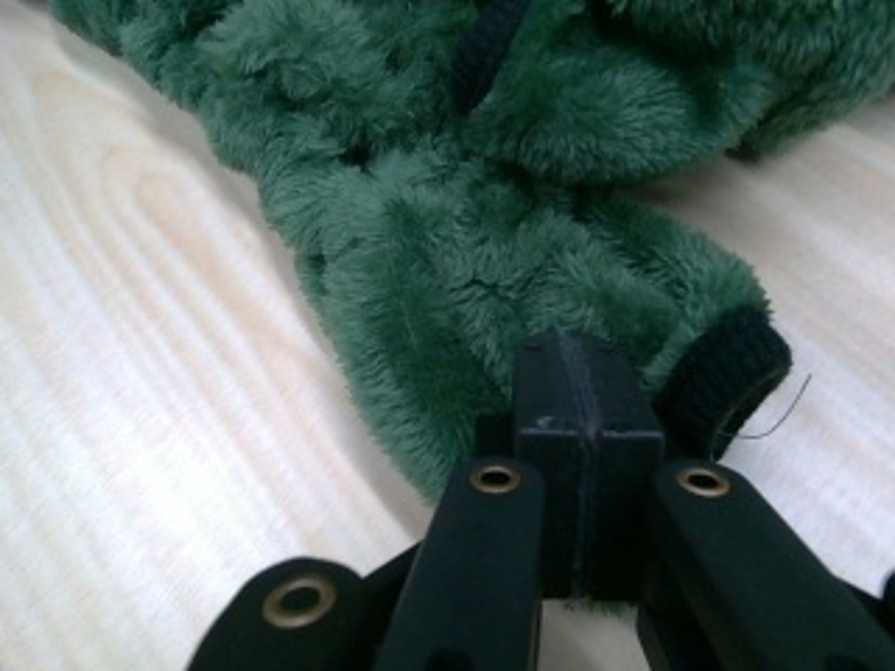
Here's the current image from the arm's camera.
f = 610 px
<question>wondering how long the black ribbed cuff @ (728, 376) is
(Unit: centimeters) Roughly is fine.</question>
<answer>Estimated 2 centimeters.</answer>
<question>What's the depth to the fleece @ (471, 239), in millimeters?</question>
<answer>105 millimeters from the camera.</answer>
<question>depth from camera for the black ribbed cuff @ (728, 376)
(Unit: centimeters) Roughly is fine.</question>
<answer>8 centimeters.</answer>
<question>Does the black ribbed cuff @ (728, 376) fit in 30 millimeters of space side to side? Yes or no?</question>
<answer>yes</answer>
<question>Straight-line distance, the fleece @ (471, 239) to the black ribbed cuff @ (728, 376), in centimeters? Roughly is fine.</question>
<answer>About 5 centimeters.</answer>
